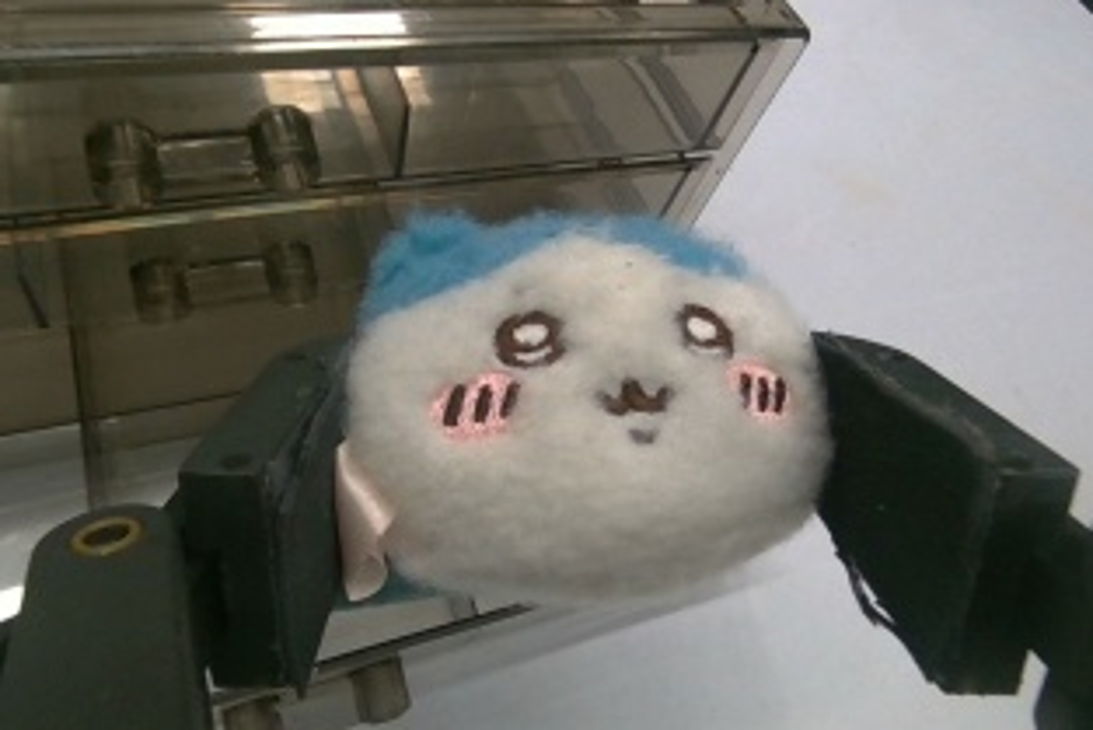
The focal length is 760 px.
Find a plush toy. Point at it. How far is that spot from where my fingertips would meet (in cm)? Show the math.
Where the fingertips would meet: at (574, 391), depth: about 11.2 cm
Plush toy: at (584, 452), depth: about 7.1 cm
Forward = object depth - fingertip depth = 7.1 - 11.2 = -4.1 cm
Right of the fingertips: about -0.3 cm
Down from the fingertips: about 0.5 cm
Straight-line distance = sqrt(forward^2 + right^2 + down^2) = sqrt((-4.1)^2 + (-0.3)^2 + 0.5^2) = 4.1 cm
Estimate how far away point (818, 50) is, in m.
0.354
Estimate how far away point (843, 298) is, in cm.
27.0
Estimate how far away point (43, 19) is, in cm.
11.0
